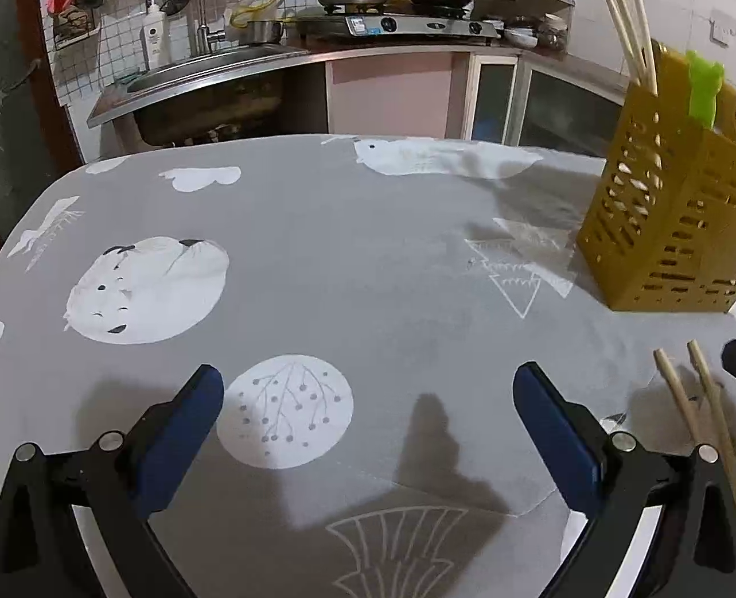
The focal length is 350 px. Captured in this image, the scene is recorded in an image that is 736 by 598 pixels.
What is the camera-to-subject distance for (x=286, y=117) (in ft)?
3.285

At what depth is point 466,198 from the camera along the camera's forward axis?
254 millimetres

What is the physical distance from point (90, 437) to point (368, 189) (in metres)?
0.243

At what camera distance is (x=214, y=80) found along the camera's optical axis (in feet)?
2.086

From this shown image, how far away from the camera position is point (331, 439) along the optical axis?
139 mm

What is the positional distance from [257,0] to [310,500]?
145.7 cm

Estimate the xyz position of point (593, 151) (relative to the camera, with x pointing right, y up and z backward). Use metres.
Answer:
(0.901, 0.565, -1.110)

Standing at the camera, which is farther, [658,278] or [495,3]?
[495,3]

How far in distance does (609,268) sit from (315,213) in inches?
8.00

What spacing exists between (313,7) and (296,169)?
4.205 feet

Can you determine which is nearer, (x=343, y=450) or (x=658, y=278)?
(x=343, y=450)

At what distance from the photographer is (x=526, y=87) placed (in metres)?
1.178

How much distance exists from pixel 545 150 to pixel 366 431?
0.325 m

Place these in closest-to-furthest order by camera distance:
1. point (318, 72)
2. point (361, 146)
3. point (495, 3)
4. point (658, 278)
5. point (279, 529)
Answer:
point (279, 529) < point (658, 278) < point (361, 146) < point (318, 72) < point (495, 3)

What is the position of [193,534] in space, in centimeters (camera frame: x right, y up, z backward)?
(-6.8, -9.5, -10.5)

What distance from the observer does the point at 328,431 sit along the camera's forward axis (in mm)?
141

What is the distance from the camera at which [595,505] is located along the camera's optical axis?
0.057 m

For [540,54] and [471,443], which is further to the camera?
[540,54]

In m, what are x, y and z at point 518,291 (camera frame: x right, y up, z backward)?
(0.088, 0.003, -0.195)

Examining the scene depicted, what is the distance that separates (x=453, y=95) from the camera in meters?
1.142

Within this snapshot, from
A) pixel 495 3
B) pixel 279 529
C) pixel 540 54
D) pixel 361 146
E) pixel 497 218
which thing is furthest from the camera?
pixel 495 3

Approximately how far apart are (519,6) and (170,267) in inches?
83.31

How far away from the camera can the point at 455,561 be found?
4.11 inches
